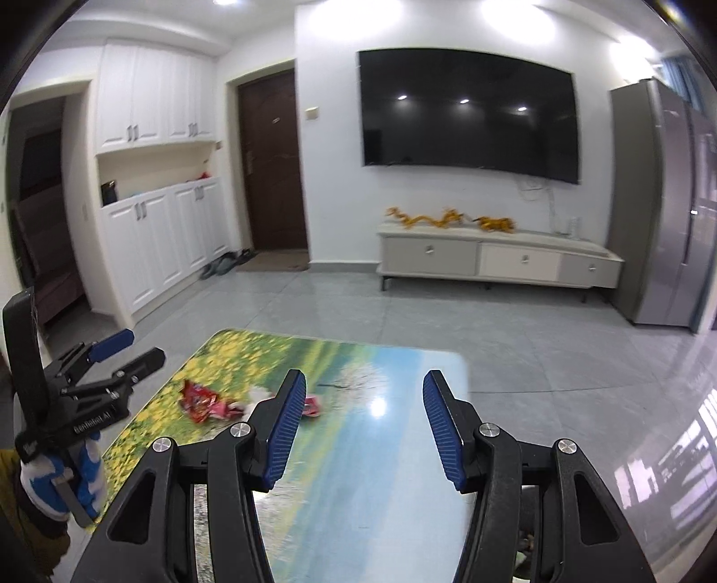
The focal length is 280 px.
(1) Would you say the spot at column 442, row 293 or the spot at column 395, row 507 is farther from the camera?
Solution: the spot at column 442, row 293
(2) How far does the camera sit from the spot at column 431, row 495? (in metres) No need to be exact.
Solution: 0.3 meters
(3) What is the direct line distance between the spot at column 269, row 519 and the spot at column 296, row 163? (in metres) No need to be exact.
Solution: 2.8 meters
(4) Find out if the spot at column 343, row 83 is farther than 3 meters from the camera
Return a boolean.
Solution: false
(5) Could you estimate how far the spot at column 205, row 256 is from the camera? (in metres) No need to be exact.
Solution: 2.4 meters
(6) Is the spot at column 296, row 163 nearer the camera than the spot at column 269, row 519, or is it the reverse?
Solution: the spot at column 269, row 519
